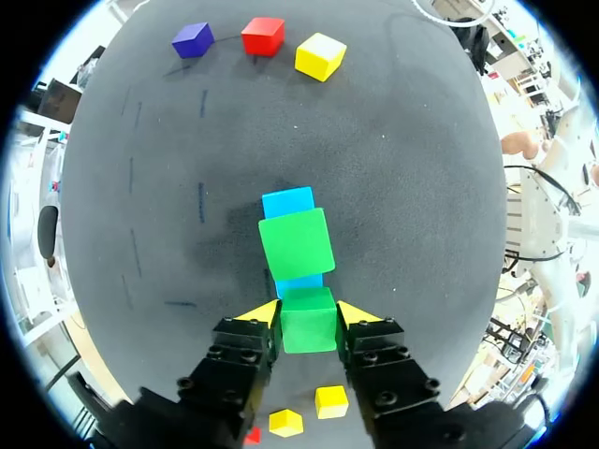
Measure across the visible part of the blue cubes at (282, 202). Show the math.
Actual size ≈ 3.0 cm
Edges: (263, 207), (312, 196)
Size in pixels = √((312 - 263)² + (207 - 196)²) = 50 px
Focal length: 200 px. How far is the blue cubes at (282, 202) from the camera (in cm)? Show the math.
Depth = focal length · actual size / size in pixels = 200 · 3.0 / 50 = 12.0 cm
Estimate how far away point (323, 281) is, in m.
0.15
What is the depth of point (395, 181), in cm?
15.3
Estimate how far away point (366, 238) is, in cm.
15.5
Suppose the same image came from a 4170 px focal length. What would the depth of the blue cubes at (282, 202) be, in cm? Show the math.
Depth = focal length · actual size / size in pixels = 4170 · 3.0 / 50 = 250.2 cm
